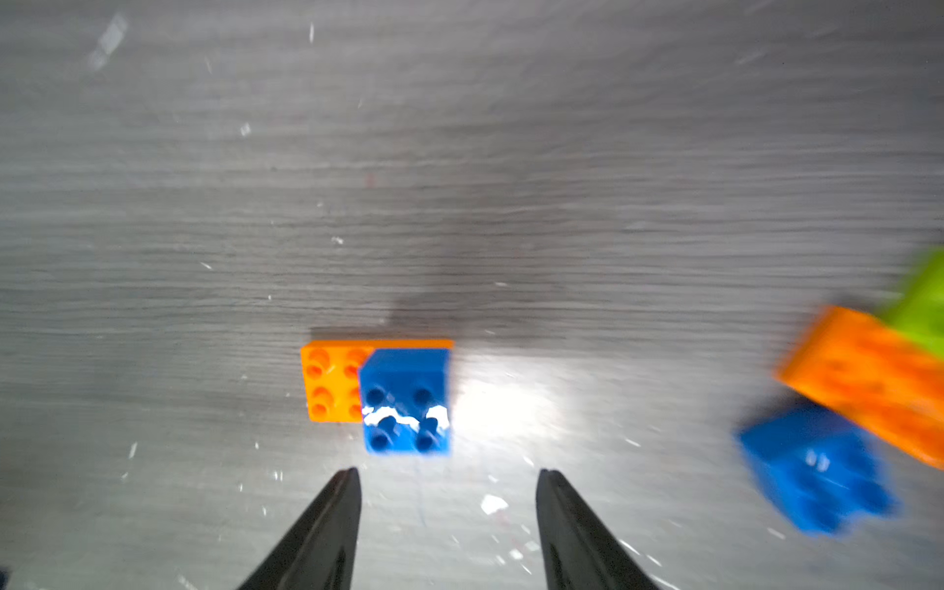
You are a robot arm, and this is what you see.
[INFO] shift to point the fingers at the blue square brick seen at (406, 403): 1.9 centimeters to the left, 0.7 centimeters up
[INFO] fingertip approach distance the blue square brick seen at (406, 403): 2.3 centimeters
